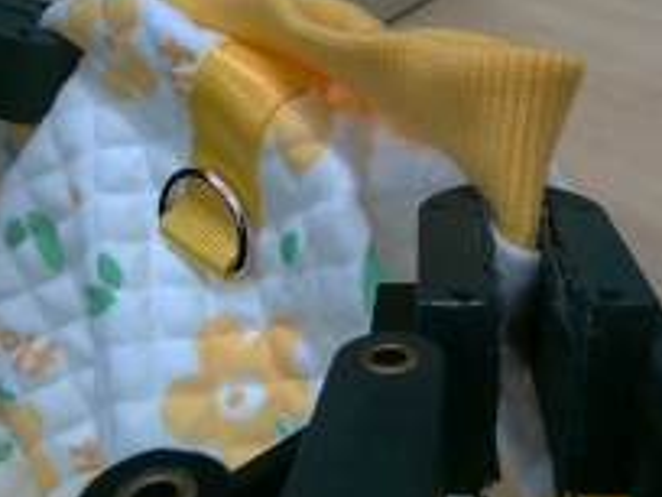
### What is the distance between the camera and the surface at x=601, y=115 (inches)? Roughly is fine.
13 in from the camera.

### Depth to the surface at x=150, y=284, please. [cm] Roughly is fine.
Approximately 14 cm.

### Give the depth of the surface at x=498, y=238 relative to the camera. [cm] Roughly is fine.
The depth is 9 cm.

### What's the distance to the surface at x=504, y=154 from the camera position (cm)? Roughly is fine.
That's 9 cm.

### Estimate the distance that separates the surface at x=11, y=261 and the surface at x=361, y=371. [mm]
I'd say 128 mm.

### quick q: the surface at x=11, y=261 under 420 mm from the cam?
yes

